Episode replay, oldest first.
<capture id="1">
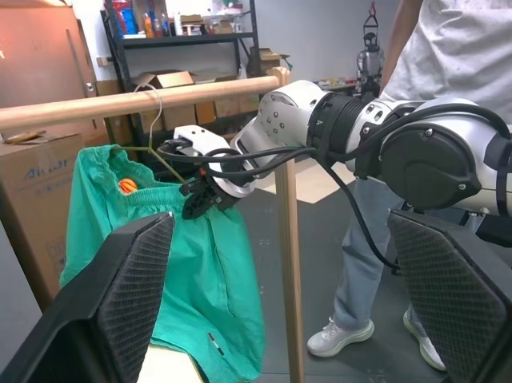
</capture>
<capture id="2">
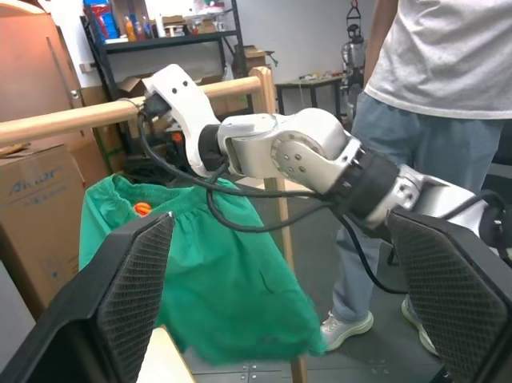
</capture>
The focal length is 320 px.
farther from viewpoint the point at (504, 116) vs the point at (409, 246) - the point at (504, 116)
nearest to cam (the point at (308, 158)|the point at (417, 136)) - the point at (308, 158)
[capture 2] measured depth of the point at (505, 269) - 66 millimeters
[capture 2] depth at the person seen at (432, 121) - 782 millimeters
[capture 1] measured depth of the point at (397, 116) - 253 millimeters
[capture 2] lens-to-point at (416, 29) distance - 711 millimeters
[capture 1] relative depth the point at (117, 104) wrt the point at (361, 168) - 114 millimeters
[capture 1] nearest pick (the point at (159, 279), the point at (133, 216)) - the point at (159, 279)
